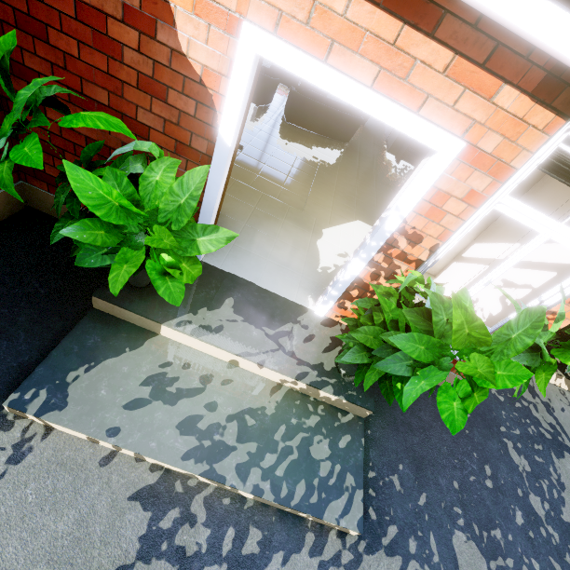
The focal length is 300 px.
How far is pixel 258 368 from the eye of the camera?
299 centimetres

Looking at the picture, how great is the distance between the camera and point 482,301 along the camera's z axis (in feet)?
13.7

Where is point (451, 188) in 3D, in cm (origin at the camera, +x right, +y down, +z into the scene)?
(135, -78, 245)

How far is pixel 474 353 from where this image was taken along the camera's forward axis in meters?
1.73

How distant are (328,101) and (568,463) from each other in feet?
27.2

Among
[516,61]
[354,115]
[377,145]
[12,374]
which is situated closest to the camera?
[516,61]

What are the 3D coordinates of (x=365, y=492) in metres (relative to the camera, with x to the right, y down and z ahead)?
(0.78, 2.01, 2.88)

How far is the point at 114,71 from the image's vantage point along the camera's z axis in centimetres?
236

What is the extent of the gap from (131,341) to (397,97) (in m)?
2.98

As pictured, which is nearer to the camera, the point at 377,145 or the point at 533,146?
the point at 533,146

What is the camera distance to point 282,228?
4606 millimetres

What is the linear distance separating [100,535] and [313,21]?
371 cm

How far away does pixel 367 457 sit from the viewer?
3110mm

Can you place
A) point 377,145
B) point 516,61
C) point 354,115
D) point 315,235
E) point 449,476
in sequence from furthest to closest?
point 377,145
point 354,115
point 315,235
point 449,476
point 516,61

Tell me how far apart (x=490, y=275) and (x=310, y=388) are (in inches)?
82.7

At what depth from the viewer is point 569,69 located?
1.86 meters

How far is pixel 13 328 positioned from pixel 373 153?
9.26m

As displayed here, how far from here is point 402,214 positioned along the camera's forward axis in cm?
263

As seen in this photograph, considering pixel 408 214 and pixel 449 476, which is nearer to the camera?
pixel 408 214

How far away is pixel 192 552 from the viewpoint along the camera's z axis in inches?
83.8

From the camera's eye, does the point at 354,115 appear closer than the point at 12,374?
No

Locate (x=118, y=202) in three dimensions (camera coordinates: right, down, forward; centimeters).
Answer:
(-78, -38, 138)

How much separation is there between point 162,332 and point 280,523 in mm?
1968
